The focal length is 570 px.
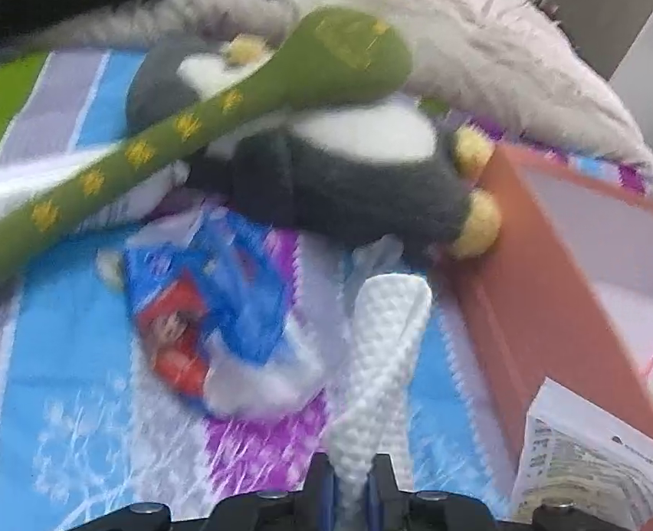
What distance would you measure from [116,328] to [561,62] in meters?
1.156

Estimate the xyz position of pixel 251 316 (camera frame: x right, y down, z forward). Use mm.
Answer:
(-42, 28, 319)

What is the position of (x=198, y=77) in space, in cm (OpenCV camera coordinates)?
(-9.8, -14.6, 42.0)

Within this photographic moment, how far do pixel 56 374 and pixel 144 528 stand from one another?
0.248 metres

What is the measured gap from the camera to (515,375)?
0.384 metres

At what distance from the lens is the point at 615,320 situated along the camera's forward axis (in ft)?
1.791

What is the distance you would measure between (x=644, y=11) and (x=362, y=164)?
1.853 m

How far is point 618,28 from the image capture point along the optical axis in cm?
177.4

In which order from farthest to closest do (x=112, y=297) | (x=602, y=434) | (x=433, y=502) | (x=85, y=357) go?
(x=112, y=297), (x=85, y=357), (x=602, y=434), (x=433, y=502)

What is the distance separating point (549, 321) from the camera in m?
0.363

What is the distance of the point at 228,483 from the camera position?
28.6 centimetres

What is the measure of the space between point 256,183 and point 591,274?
1.243ft

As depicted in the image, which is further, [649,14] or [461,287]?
[649,14]

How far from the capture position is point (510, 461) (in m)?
0.362

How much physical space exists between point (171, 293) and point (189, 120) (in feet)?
0.394

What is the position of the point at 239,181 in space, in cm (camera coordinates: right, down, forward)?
(-6.6, -6.5, 43.2)

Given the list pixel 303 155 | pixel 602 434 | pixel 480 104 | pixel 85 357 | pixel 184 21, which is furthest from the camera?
pixel 480 104

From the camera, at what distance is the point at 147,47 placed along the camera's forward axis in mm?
570

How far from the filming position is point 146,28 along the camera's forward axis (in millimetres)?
565

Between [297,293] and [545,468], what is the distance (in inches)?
9.97

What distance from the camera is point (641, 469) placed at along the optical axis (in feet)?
0.634

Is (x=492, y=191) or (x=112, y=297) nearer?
(x=112, y=297)

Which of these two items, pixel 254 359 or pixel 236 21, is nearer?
pixel 254 359
